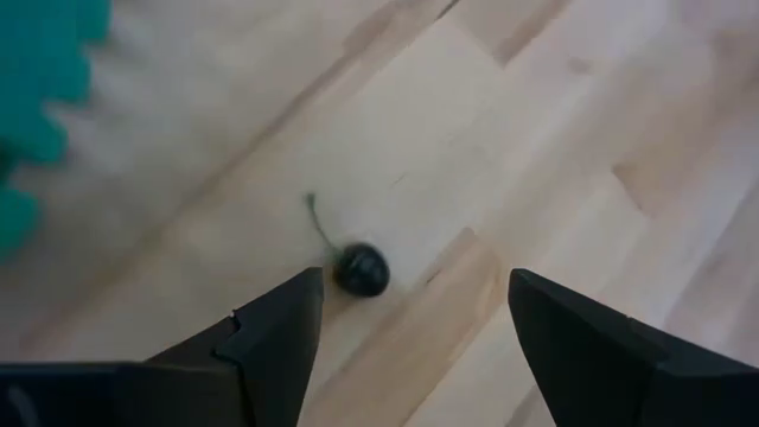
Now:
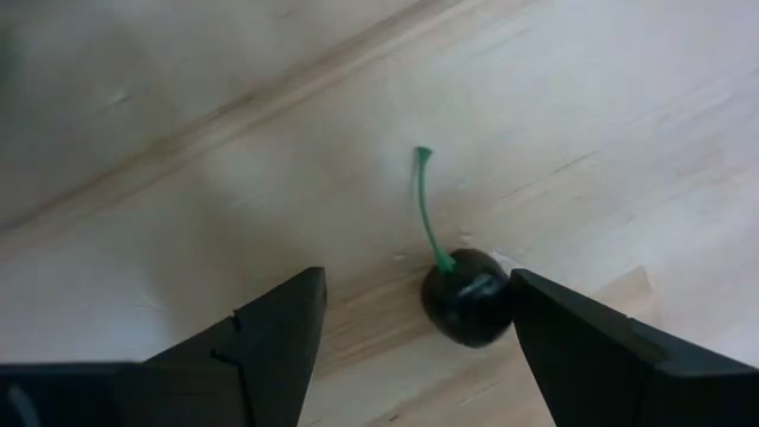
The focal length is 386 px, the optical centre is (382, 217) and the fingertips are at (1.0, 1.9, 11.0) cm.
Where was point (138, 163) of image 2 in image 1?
[137, 250]
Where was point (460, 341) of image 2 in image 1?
[360, 294]
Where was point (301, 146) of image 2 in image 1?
[236, 210]
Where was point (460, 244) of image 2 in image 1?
[350, 242]
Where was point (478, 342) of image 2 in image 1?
[375, 293]
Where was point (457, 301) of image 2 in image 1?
[350, 272]
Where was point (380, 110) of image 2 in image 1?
[277, 176]
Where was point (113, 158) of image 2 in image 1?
[119, 252]
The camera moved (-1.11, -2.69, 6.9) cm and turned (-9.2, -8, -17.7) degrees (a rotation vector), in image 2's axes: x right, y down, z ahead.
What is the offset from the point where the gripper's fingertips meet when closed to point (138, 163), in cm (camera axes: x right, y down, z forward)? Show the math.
Same point in image 1: (137, 250)
Lens distortion: small
Without the rotation = (137, 250) rotated by (9.2, 8, 17.7) degrees = (214, 125)
Parallax in x = 214 - 138 = 76 px
Pixels from centre = 214 - 382 = -168 px
Depth = (focal length * move right - pixels from centre * move ahead) / parallax = (386 * (-1.11) - (-168) * 6.9) / 76 = (-428.46 - (-1159.2)) / 76 = 730.74 / 76 = 9.6 cm
Right of the camera = (x - centre x) * depth / focal length = (138 - 382) * 9.6 / 386 = -6.1 cm
Down from the camera = (y - centre y) * depth / focal length = (163 - 217) * 9.6 / 386 = -1.3 cm
Offset = (right, down, depth) - fingertips = (-6.1, -1.3, 9.6) - (1.0, 1.9, 11.0) = (-7.1, -3.2, -1.4) cm
Between the fingers? no
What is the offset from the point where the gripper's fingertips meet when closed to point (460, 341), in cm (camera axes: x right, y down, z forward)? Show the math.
Same point in image 1: (360, 294)
Lens distortion: small
Without the rotation = (360, 294) rotated by (9.2, 8, 17.7) degrees = (401, 230)
Parallax in y = 230 - 341 = -111 px
Pixels from centre = 230 - 217 = 13 px
Depth = (focal length * move down - pixels from centre * move ahead) / parallax = (386 * (-2.69) - 13 * 6.9) / (-111) = (-1038.34 - 89.7) / (-111) = -1128.04 / (-111) = 10.2 cm
Right of the camera = (x - centre x) * depth / focal length = (460 - 382) * 10.2 / 386 = 2.1 cm
Down from the camera = (y - centre y) * depth / focal length = (341 - 217) * 10.2 / 386 = 3.3 cm
Offset = (right, down, depth) - fingertips = (2.1, 3.3, 10.2) - (1.0, 1.9, 11.0) = (1.1, 1.4, -0.8) cm
Between the fingers? maybe
